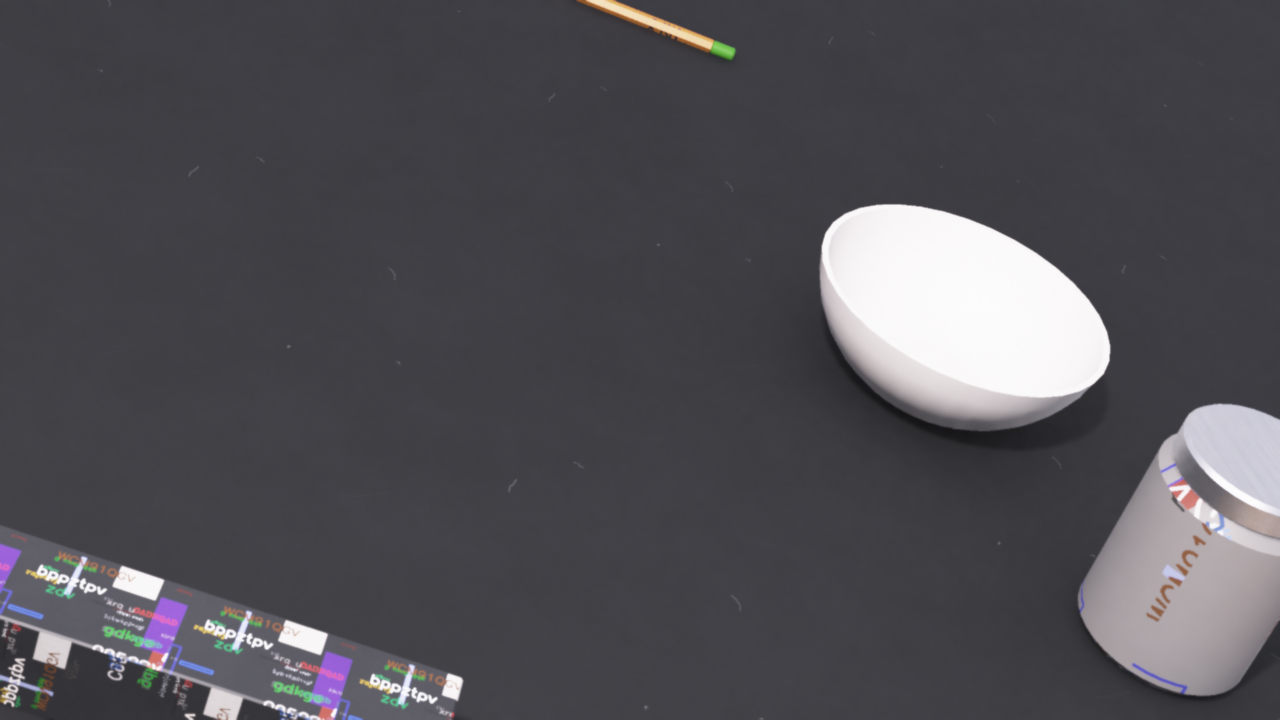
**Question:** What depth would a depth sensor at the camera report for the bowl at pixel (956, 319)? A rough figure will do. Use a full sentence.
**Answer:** In this image, the depth of the bowl at pixel (956, 319) is roughly 128cm.

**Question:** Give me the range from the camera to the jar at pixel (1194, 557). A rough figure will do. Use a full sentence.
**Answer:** Judging by eye, the jar at pixel (1194, 557) is 106cm from the camera.

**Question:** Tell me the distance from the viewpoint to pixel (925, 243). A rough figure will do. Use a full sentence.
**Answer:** Along the camera's viewing axis, pixel (925, 243) is 128cm out.

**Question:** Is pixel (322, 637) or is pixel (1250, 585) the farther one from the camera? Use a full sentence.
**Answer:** Of pixel (322, 637) and pixel (1250, 585), the one with the larger depth is pixel (1250, 585).

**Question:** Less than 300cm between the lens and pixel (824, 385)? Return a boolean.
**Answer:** true

